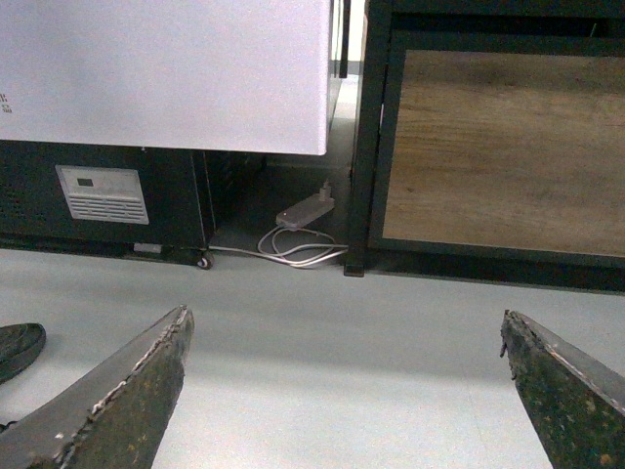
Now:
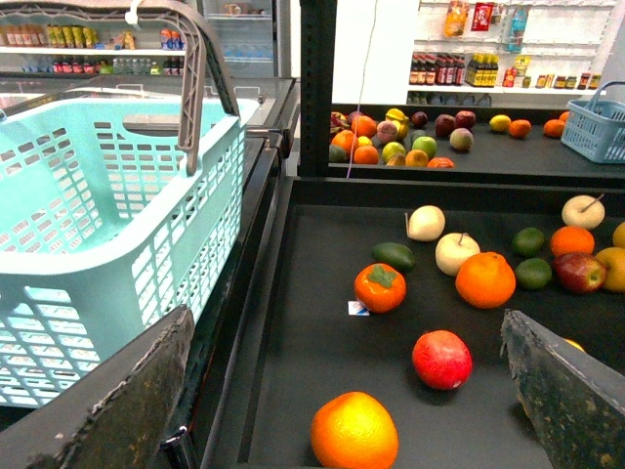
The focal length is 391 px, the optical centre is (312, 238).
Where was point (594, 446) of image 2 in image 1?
on the gripper
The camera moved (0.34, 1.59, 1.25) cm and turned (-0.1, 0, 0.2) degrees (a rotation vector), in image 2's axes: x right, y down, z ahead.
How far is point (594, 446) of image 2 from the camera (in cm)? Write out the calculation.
Same point in image 1: it moves with the camera, so can't triangulate
Depth ≈ 7.3 cm
